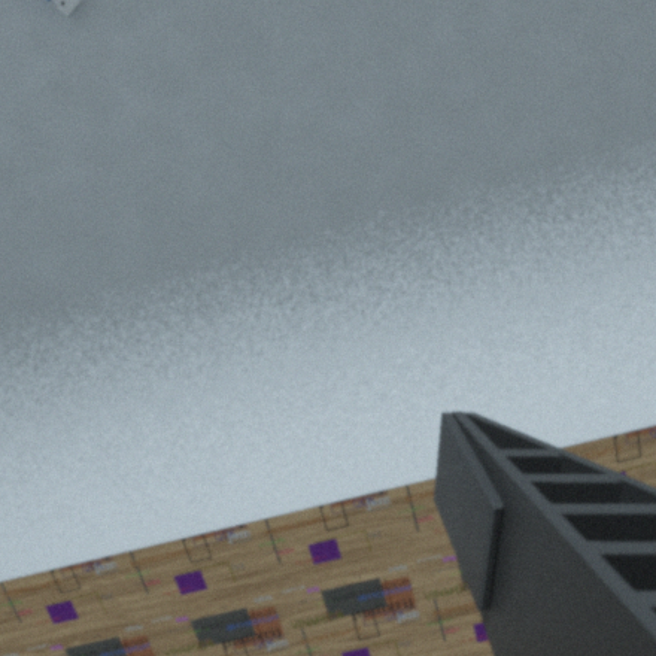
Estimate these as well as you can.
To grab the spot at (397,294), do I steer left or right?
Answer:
right
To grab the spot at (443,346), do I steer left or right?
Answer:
right
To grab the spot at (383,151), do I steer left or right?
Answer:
right
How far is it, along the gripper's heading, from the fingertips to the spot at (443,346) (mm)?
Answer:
284mm
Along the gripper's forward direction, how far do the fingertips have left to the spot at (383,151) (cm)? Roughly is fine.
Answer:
29cm
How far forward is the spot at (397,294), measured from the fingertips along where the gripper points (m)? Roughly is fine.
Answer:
0.28m
